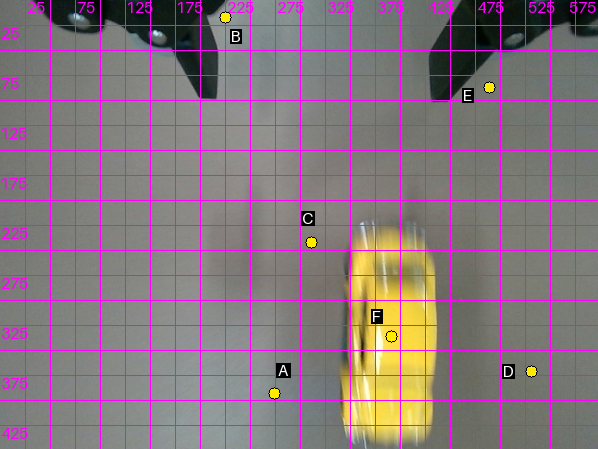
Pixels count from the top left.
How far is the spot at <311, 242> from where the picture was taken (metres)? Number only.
0.209
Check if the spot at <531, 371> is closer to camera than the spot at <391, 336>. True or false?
false
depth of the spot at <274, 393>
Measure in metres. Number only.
0.201
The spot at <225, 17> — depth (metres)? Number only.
0.223
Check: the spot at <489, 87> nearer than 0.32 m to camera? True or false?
true
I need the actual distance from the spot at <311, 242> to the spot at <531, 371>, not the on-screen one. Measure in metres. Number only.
0.143
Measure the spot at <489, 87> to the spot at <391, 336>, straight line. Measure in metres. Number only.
0.164
